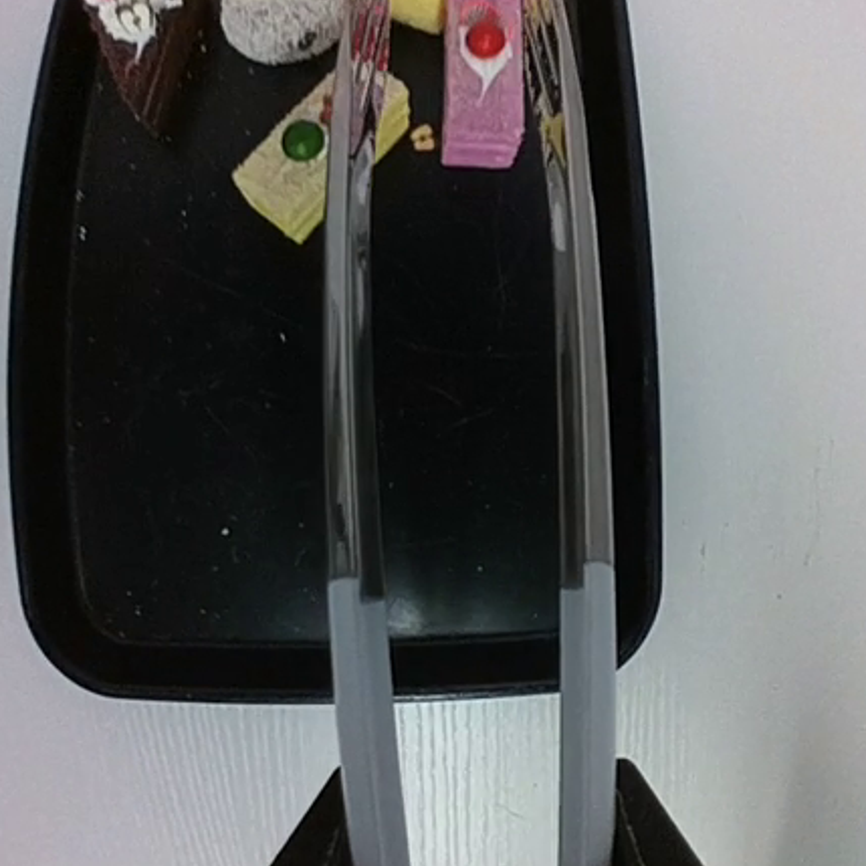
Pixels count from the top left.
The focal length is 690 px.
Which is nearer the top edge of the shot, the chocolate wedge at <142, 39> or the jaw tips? The chocolate wedge at <142, 39>.
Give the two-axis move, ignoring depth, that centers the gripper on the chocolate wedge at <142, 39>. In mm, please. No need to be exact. Left: 130 millimetres; up: 133 millimetres.
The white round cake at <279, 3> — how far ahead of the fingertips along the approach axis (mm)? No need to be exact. 213 millimetres.
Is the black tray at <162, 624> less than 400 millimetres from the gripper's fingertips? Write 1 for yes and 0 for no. 1
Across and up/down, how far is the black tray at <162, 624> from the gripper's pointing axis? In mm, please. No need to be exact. Left: 127 millimetres; down: 86 millimetres.
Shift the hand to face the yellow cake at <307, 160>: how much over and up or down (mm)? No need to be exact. Left: 58 millimetres; up: 78 millimetres.
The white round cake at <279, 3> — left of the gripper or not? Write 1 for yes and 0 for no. 1
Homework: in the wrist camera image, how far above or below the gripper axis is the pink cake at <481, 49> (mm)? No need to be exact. Up: 116 millimetres.
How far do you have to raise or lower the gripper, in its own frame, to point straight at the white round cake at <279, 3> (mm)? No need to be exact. Up: 141 millimetres.
